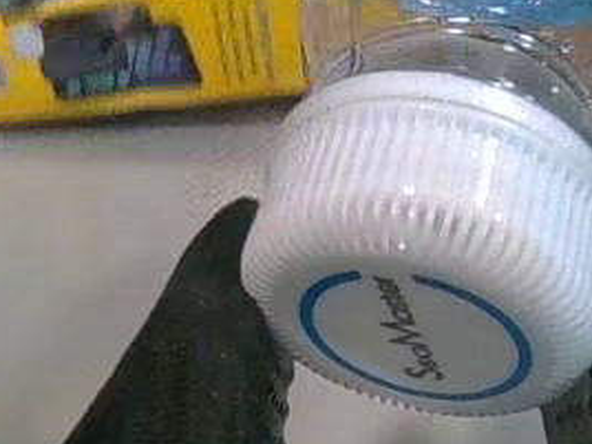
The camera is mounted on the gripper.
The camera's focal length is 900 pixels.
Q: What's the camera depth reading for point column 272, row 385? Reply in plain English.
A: Estimated at 3 in.
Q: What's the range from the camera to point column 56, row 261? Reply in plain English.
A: I'd estimate 9 in.
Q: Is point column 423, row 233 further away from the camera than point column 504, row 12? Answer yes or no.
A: no
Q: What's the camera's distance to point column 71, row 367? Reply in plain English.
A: Point column 71, row 367 sits about 7 in away.
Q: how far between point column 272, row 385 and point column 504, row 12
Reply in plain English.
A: Close to 2 in.
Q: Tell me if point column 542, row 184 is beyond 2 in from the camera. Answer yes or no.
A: yes
